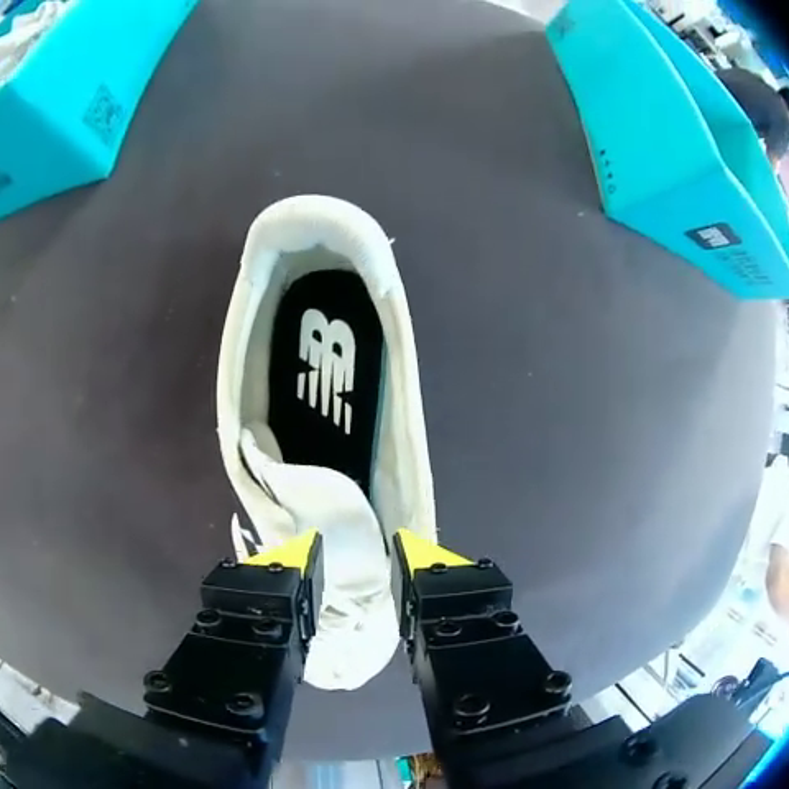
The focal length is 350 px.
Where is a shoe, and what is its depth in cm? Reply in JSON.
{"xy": [322, 431], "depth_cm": 17.2}
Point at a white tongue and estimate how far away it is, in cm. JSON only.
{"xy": [322, 500], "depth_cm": 10.9}
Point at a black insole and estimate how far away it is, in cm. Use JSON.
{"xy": [326, 349], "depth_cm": 16.6}
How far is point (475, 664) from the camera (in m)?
0.054
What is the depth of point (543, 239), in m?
0.212
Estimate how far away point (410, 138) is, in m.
0.193
